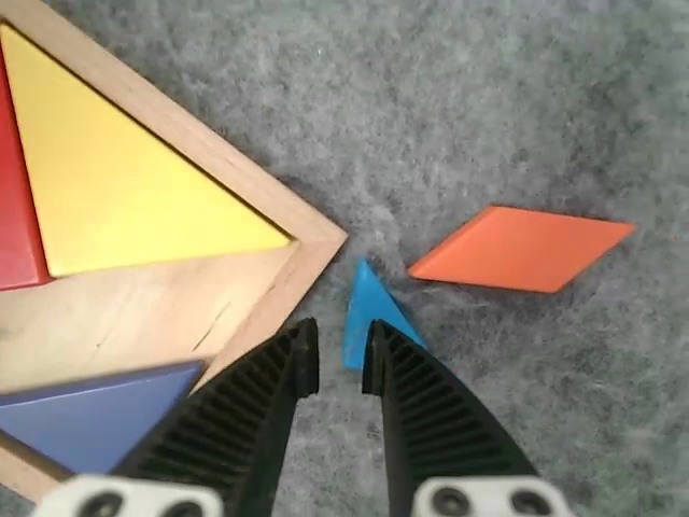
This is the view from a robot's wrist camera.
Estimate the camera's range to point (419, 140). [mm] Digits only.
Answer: 155
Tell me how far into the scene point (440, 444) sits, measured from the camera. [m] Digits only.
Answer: 0.088
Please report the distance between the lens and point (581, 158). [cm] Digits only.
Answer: 16.2
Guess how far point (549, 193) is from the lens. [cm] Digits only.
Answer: 16.2
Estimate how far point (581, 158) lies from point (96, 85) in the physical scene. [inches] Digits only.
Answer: 5.9
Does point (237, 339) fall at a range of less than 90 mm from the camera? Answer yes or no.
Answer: no
